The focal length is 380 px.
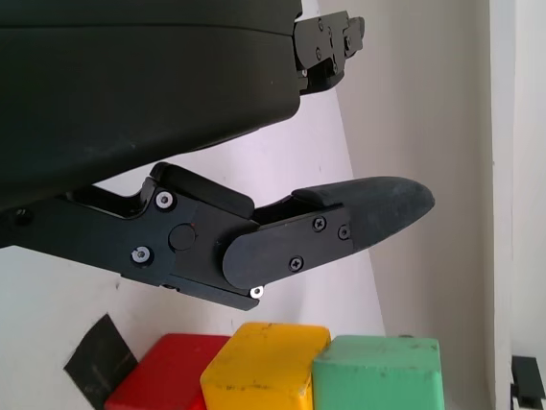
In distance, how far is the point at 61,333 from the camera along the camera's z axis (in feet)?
0.478

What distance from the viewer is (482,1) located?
44.9 cm

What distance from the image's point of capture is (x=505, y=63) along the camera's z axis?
45.4 centimetres

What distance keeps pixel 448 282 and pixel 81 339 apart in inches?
26.88

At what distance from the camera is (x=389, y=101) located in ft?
1.821

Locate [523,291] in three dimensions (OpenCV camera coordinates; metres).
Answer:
(0.427, 0.147, 0.646)

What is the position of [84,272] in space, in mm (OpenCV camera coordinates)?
(-80, 28, 158)

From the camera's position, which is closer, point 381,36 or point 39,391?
point 39,391

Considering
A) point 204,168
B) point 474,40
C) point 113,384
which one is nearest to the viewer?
point 113,384

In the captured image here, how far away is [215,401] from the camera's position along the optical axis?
15.1 centimetres

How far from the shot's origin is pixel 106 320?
16.7 centimetres

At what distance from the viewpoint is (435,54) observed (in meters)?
0.500

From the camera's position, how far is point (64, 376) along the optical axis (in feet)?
0.477

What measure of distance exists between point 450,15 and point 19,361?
546 mm

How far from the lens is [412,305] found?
758mm

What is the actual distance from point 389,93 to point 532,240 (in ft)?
1.068

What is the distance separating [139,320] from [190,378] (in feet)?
0.140

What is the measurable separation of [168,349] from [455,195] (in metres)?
0.545

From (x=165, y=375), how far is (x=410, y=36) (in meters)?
0.504

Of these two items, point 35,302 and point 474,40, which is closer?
point 35,302

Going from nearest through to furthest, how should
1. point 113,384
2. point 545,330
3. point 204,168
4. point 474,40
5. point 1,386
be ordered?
point 1,386, point 113,384, point 204,168, point 474,40, point 545,330

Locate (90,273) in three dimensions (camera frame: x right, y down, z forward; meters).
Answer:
(-0.079, 0.029, 0.161)

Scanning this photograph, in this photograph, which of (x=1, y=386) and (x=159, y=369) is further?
(x=159, y=369)
